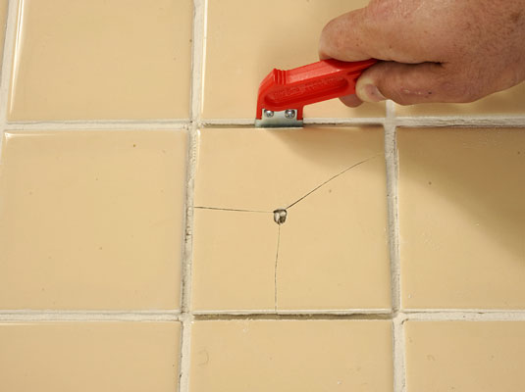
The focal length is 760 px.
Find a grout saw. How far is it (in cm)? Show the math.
Pixel: (304, 90)
Opposite edges: (255, 116), (374, 59)
Size in pixels = √((374 - 255)² + (116 - 59)²) = 132 px
True size ≈ 7.2 cm
Distance from the camera = focal length · true size / size in pixels = 760 · 7.2 / 132 = 41.5 cm
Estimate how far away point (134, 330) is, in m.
0.424
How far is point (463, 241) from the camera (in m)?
0.426
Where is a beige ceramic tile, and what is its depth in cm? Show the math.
Pixel: (309, 229)
Opposite edges: (195, 221), (386, 218)
Size in pixels = √((386 - 195)² + (221 - 218)²) = 191 px
True size ≈ 10.7 cm
Distance from the camera = focal length · true size / size in pixels = 760 · 10.7 / 191 = 42.6 cm
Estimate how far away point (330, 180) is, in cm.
43.4
